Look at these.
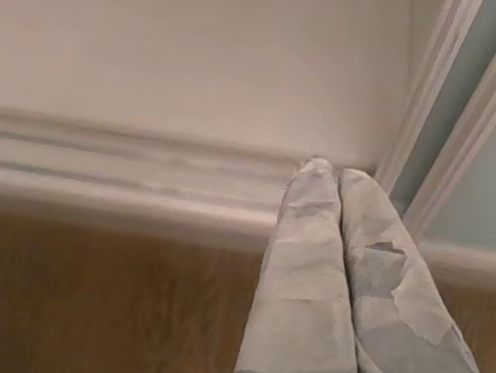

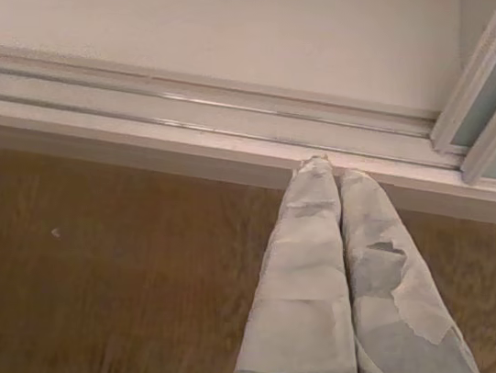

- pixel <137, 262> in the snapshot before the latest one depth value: 74.8 cm
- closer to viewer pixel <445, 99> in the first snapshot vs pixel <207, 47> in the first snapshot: pixel <445, 99> in the first snapshot
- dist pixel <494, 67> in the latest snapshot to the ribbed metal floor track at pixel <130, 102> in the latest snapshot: 44.2 cm
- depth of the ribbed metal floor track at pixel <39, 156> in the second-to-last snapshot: 73.5 cm
